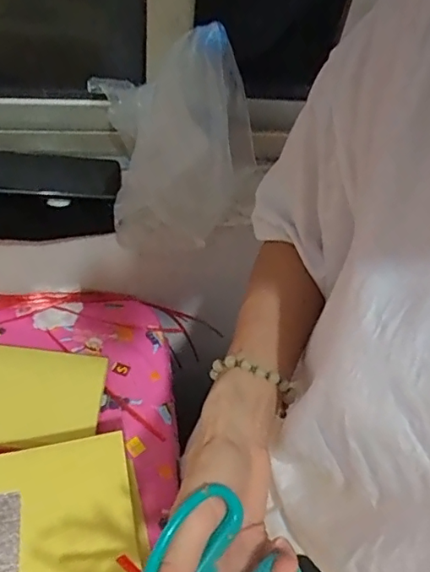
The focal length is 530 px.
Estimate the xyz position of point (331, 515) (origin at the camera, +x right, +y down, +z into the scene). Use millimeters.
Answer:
(74, 147, 334)

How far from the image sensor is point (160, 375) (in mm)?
694

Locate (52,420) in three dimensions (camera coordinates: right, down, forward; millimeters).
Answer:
(-188, 157, 613)

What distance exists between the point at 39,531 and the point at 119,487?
3.11 inches

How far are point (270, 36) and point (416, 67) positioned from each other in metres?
0.481

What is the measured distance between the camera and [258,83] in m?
0.692

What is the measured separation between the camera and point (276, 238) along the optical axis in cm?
44.2

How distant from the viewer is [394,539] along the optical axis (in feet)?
0.891

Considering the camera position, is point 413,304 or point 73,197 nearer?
point 413,304

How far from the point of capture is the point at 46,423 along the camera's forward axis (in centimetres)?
61.1

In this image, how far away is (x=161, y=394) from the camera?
26.67 inches

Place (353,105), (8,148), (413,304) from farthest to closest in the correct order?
(8,148) → (353,105) → (413,304)

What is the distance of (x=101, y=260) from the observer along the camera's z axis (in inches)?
27.32

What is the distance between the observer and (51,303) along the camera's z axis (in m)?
0.716

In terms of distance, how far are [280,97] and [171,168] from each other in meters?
0.255

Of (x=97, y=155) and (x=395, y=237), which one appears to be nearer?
(x=395, y=237)

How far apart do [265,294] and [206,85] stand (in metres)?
0.237

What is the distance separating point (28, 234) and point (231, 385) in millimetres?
386

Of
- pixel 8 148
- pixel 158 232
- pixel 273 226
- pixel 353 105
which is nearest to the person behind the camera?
pixel 353 105

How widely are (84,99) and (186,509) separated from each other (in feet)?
1.658

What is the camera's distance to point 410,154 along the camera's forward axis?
23.8cm

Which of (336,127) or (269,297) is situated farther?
(269,297)

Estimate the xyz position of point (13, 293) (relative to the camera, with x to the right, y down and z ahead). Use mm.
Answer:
(-270, 10, 713)
